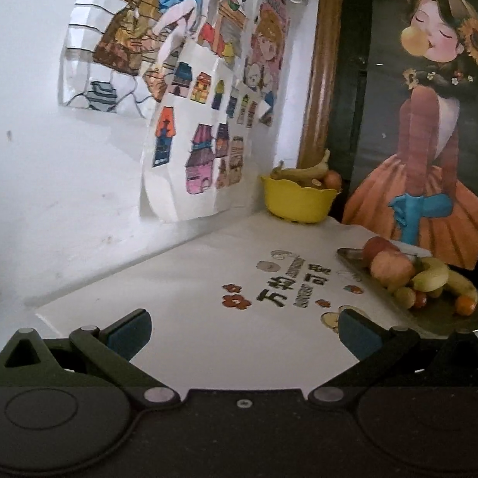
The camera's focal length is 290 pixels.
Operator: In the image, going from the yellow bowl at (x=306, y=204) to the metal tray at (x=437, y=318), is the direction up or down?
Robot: down
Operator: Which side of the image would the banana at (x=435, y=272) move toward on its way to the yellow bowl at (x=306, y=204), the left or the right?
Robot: left
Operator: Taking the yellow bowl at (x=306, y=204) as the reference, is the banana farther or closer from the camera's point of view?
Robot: closer
